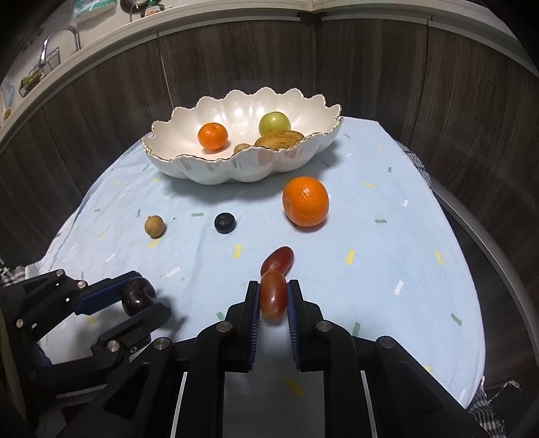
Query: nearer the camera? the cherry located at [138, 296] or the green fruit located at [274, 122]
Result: cherry
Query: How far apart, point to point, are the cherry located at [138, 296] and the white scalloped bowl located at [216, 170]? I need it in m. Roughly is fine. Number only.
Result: 0.13
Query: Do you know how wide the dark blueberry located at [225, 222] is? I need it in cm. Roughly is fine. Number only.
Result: 2
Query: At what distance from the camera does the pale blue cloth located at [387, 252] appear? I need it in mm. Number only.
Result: 163
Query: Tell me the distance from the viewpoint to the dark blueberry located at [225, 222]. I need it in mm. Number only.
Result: 192
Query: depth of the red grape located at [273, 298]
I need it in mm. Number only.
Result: 112
